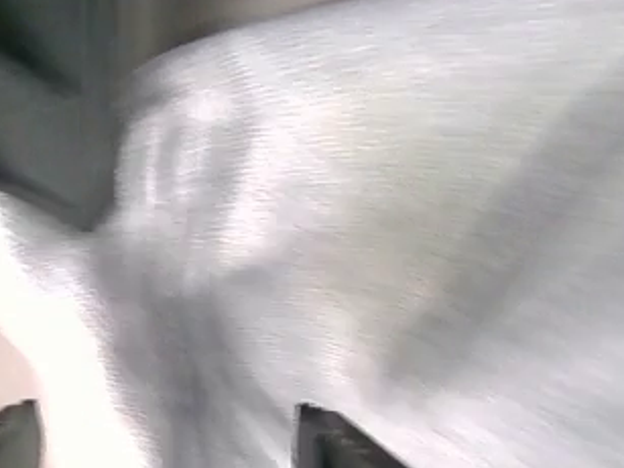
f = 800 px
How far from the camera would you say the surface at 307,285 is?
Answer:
171 millimeters
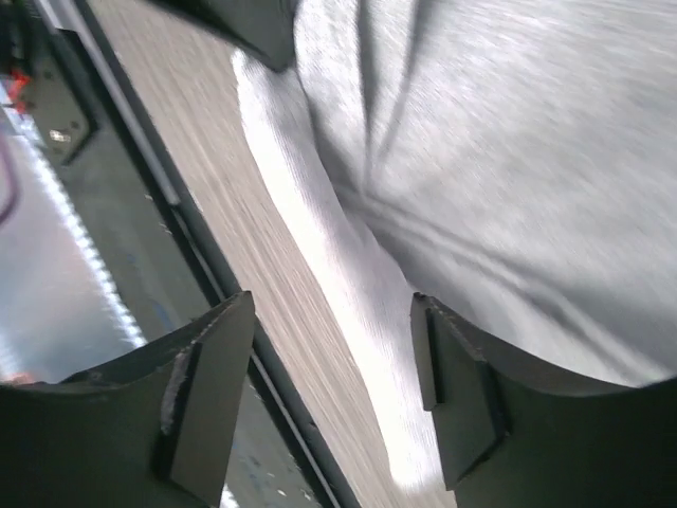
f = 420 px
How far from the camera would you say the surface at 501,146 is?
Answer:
167 millimeters
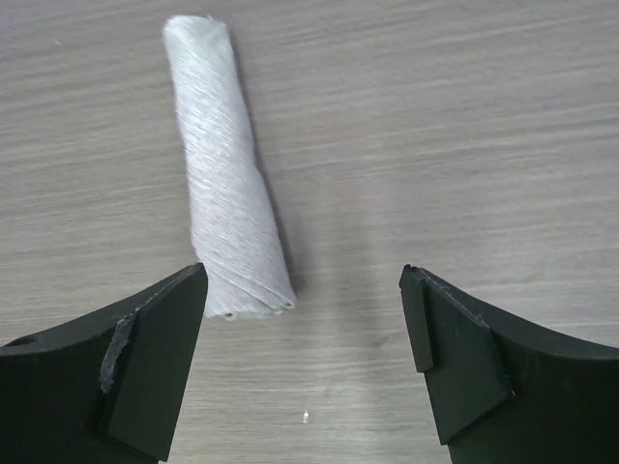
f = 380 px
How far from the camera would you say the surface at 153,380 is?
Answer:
102 millimeters
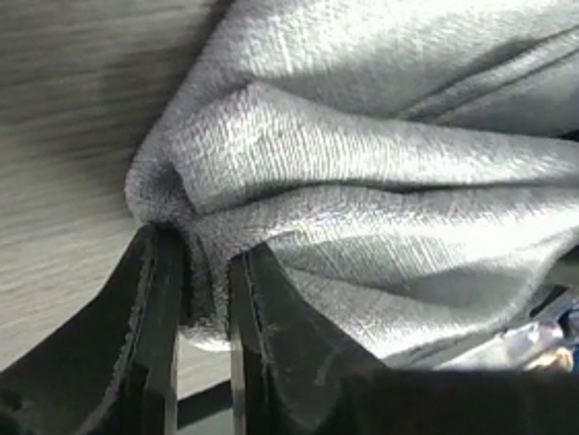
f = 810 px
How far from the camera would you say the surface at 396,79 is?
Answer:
154 millimeters
